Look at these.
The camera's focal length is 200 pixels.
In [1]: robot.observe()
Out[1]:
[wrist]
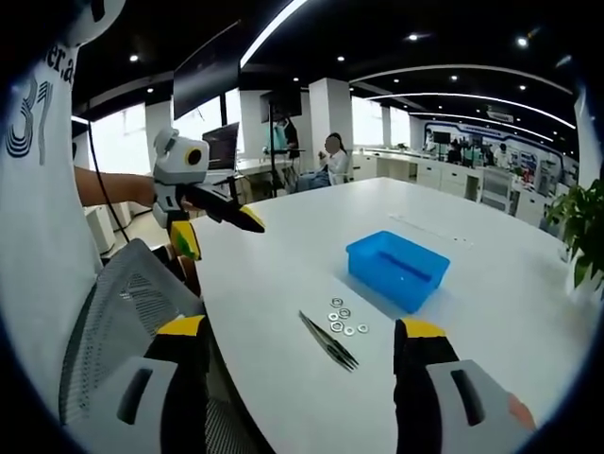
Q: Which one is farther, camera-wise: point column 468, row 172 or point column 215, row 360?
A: Point column 468, row 172
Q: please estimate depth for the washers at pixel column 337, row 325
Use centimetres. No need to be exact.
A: 26 centimeters
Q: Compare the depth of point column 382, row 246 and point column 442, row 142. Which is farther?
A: Point column 442, row 142
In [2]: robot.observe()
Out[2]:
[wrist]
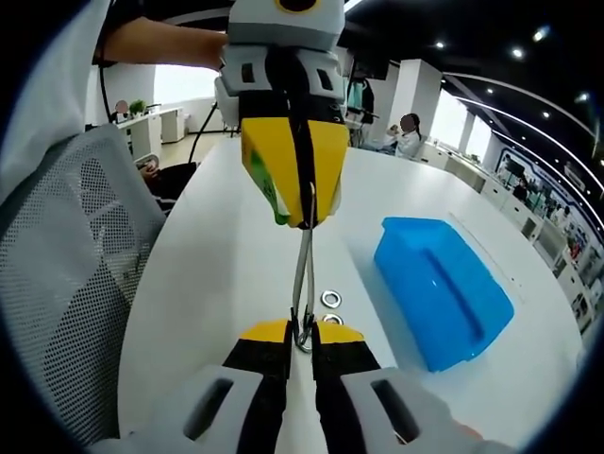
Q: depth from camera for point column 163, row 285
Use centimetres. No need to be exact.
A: 15 centimeters
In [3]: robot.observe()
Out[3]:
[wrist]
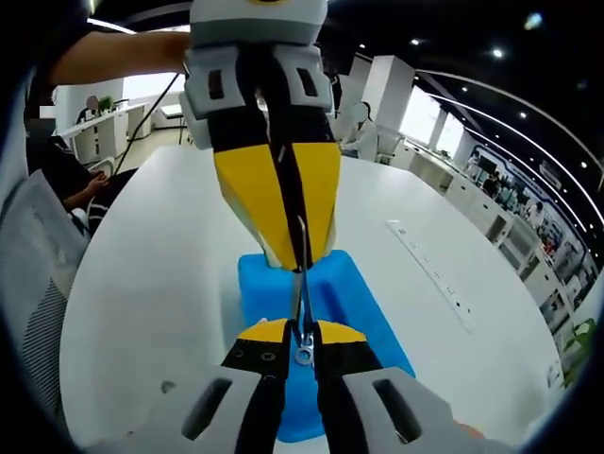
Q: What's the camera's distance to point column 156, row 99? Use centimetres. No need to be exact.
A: 257 centimeters
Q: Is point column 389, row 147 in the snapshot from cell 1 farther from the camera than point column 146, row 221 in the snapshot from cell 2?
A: Yes
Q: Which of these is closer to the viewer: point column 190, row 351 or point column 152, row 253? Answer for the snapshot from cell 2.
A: Point column 190, row 351
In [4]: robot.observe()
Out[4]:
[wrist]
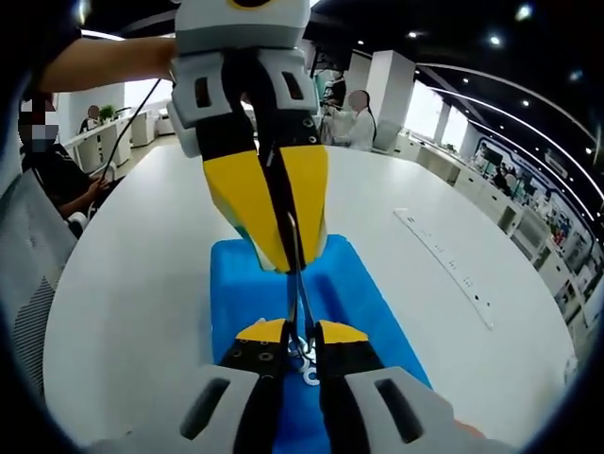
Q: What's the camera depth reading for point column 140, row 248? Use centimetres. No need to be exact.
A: 19 centimeters
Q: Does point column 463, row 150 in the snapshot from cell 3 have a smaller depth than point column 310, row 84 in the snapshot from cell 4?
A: No
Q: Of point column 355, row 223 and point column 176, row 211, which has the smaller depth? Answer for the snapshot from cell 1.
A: Point column 176, row 211
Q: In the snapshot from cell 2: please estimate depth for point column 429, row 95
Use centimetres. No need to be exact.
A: 274 centimeters
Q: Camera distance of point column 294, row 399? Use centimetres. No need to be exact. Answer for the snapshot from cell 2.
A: 10 centimeters
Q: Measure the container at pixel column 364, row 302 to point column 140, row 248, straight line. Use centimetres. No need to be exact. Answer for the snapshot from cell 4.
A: 26 centimeters
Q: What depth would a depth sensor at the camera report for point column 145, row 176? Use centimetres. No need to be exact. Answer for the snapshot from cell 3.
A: 35 centimeters
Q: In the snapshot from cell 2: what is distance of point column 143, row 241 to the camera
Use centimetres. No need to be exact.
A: 20 centimeters
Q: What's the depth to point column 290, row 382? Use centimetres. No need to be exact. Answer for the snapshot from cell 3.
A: 14 centimeters
